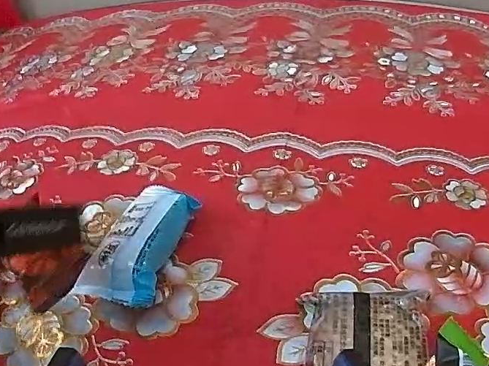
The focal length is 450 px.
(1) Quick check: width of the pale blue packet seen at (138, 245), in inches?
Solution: 1.4 inches
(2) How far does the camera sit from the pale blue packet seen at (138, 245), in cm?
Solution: 22.2 centimeters
